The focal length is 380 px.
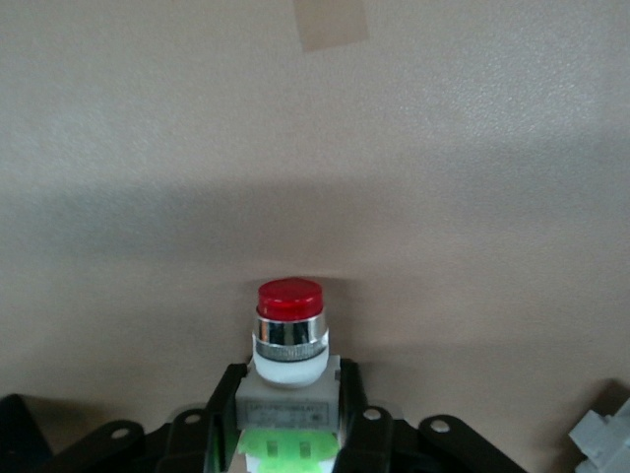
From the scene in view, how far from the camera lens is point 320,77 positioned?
135 mm

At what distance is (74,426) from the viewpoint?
17.1cm

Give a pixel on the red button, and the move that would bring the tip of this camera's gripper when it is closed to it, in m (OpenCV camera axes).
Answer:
[287,335], offset (0.000, -0.030, -0.036)

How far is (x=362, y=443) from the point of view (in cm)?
9.8

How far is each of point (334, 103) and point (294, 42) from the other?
2.5cm

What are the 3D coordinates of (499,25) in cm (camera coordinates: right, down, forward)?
(6.2, -7.3, 12.8)

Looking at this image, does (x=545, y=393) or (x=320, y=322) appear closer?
(x=320, y=322)

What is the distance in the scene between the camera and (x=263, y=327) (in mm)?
131

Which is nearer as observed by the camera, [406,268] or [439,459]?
[439,459]

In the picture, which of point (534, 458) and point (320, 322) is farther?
point (534, 458)

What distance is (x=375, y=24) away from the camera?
0.428 feet

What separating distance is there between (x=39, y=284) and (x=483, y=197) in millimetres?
181

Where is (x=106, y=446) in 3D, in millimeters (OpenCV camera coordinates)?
(-57, 55, 101)

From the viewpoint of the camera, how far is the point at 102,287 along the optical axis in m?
0.156

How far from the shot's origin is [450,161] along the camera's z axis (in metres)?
0.138

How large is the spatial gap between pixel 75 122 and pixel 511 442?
217 millimetres

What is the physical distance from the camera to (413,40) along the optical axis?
131 millimetres

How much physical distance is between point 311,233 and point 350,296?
0.029 metres
